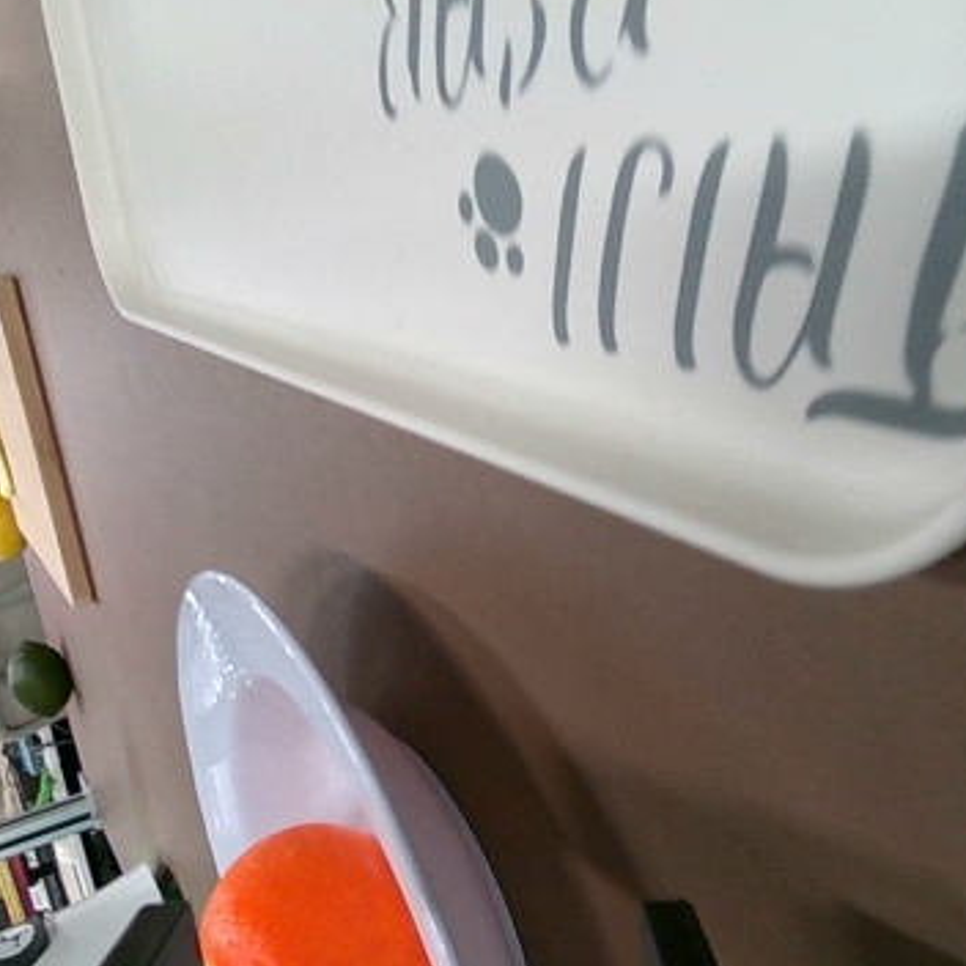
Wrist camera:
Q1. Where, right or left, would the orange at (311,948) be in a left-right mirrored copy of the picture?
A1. right

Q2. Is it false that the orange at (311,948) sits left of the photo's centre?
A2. no

